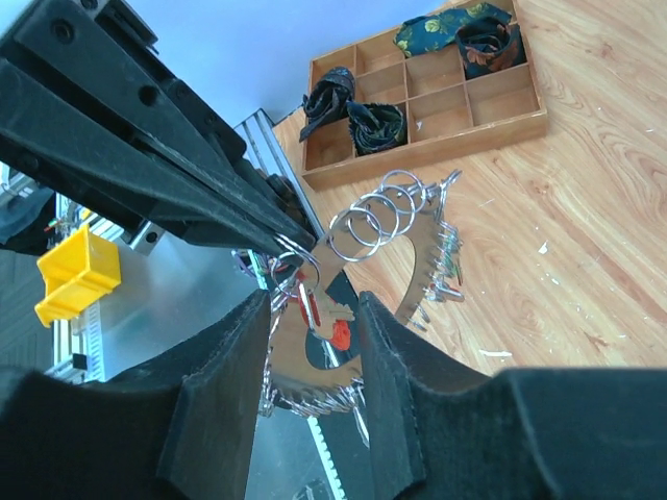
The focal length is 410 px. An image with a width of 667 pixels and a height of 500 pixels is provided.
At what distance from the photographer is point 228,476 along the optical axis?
0.276 ft

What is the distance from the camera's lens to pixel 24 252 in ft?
4.69

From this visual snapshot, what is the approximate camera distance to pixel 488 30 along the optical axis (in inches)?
22.06

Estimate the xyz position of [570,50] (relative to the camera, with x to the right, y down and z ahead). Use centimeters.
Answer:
(34.2, -28.1, 57.1)

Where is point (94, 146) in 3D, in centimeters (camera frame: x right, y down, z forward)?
(-8.3, -3.5, 14.1)

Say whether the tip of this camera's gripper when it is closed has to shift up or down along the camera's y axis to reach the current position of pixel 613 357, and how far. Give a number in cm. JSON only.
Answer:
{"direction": "down", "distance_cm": 9.2}

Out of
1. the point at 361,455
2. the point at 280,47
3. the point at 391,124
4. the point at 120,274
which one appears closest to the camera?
the point at 361,455

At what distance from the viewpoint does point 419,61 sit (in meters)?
0.63

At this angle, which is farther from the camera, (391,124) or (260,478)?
(391,124)

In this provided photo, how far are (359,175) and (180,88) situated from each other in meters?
0.46

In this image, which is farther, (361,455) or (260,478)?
(260,478)

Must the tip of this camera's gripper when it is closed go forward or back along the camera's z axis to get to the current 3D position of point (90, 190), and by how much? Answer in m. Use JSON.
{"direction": "forward", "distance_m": 0.023}

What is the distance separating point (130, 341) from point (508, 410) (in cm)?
78.7

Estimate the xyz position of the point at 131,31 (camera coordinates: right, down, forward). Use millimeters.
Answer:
(-83, -90, 167)

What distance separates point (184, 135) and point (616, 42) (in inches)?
25.17

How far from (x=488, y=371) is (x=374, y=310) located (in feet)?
1.27

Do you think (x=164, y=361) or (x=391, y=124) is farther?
(x=391, y=124)

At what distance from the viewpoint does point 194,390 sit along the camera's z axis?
64mm

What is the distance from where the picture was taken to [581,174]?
494mm

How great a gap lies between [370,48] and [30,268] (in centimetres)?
264.4

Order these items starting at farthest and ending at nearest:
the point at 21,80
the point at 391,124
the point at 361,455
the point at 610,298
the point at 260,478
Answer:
the point at 391,124 → the point at 260,478 → the point at 361,455 → the point at 610,298 → the point at 21,80

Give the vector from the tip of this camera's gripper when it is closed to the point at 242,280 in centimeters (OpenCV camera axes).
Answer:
(-13.6, 3.4, 50.9)

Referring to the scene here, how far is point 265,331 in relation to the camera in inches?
5.11

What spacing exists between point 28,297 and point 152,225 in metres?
2.74

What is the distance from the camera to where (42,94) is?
0.435 feet

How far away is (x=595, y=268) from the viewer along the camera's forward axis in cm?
44.6

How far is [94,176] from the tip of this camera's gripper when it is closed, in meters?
0.10
